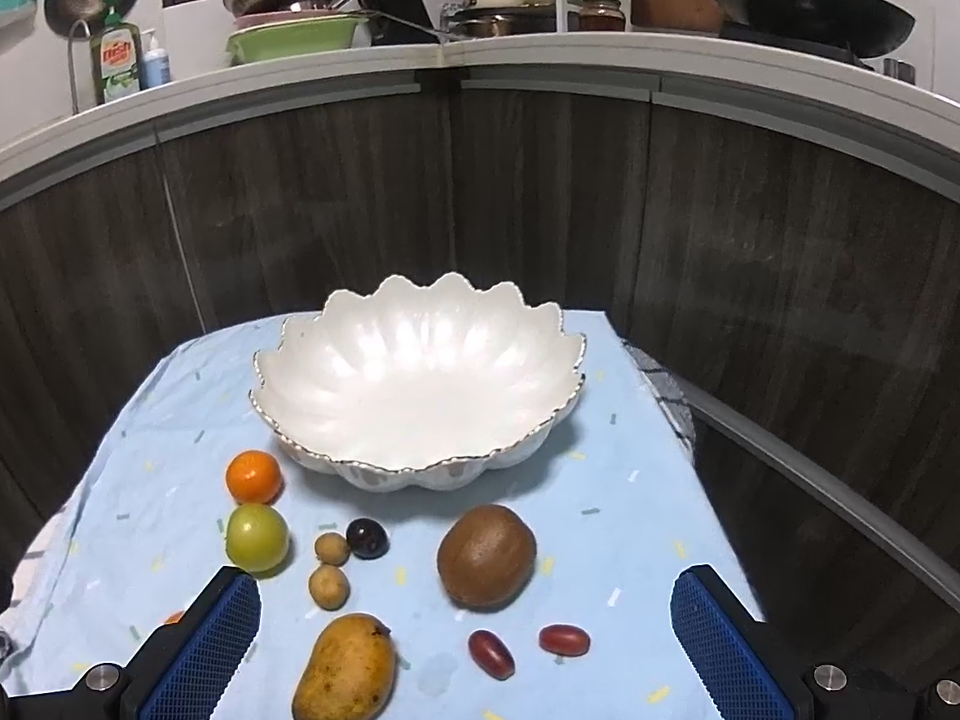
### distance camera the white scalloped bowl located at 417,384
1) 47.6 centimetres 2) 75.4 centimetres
1)

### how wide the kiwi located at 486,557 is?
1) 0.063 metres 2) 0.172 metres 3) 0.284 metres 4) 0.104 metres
1)

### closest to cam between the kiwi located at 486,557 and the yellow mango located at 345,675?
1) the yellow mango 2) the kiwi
1)

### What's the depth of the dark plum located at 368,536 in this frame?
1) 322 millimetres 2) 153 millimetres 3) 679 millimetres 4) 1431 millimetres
1)

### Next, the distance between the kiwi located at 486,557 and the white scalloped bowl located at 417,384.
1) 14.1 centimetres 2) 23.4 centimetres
2)

